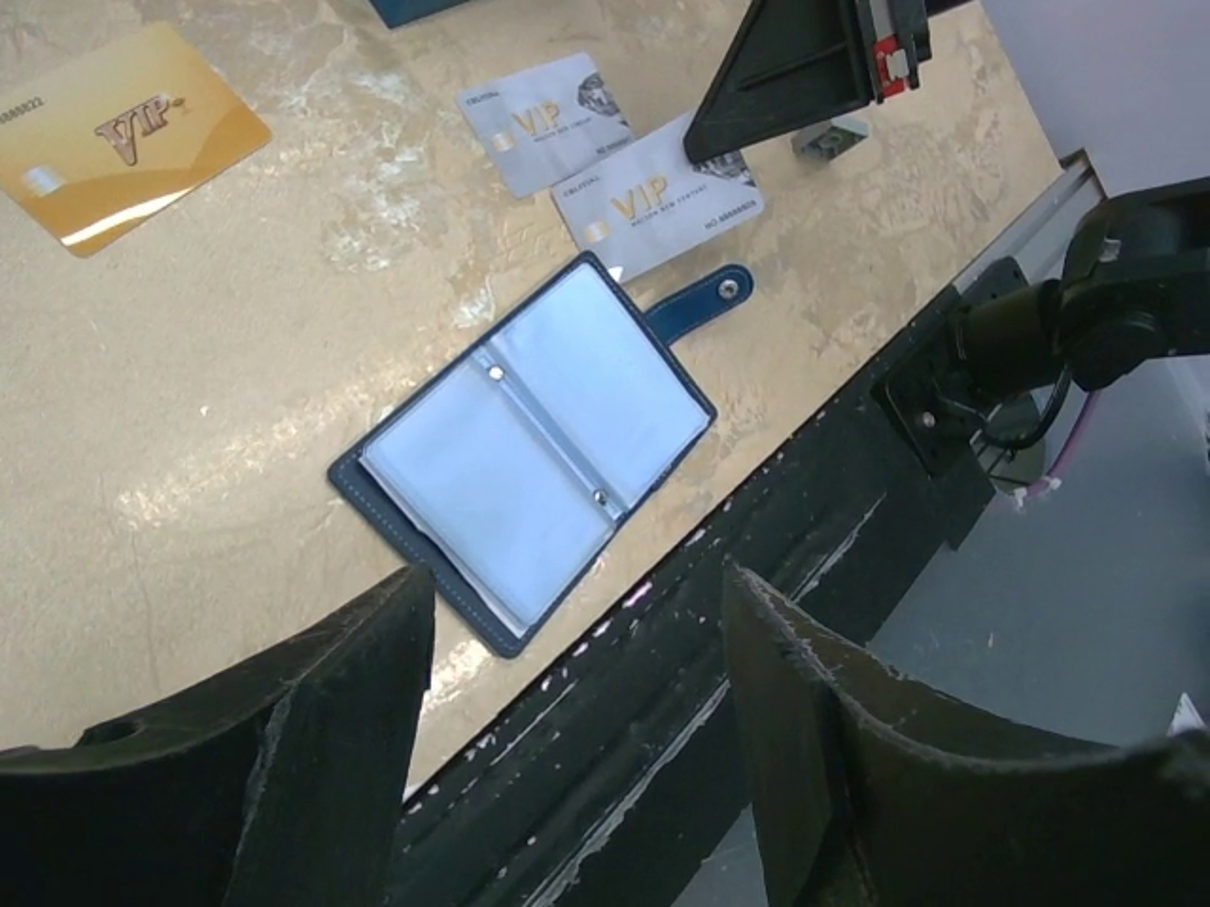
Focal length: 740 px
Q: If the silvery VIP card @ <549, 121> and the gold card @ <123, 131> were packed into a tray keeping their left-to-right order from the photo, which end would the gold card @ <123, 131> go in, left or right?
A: left
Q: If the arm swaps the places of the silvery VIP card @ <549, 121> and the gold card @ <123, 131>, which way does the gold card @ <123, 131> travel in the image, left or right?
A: right
